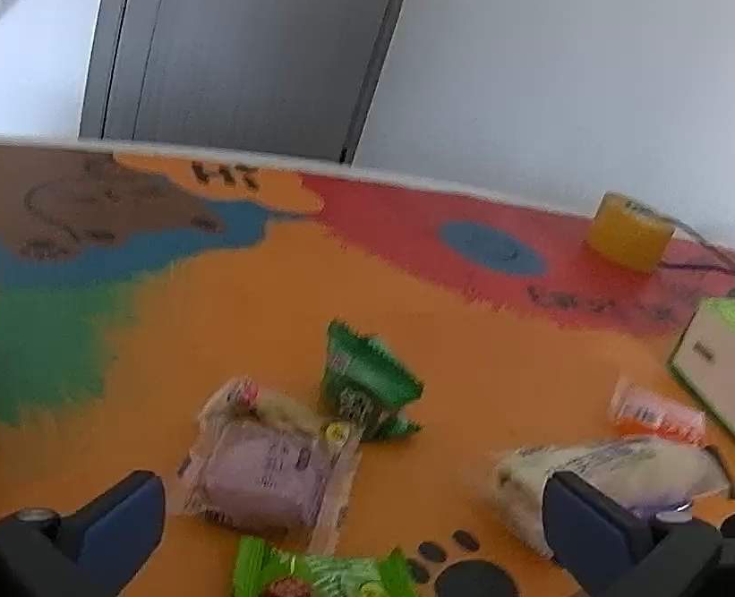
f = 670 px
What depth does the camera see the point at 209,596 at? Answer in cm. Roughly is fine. Approximately 20 cm
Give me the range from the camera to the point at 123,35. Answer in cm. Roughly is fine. Approximately 170 cm
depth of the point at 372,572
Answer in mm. Approximately 200 mm
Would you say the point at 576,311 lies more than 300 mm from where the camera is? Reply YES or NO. YES
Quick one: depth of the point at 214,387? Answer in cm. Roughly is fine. Approximately 30 cm
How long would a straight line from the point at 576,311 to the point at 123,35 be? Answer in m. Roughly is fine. Approximately 1.67 m
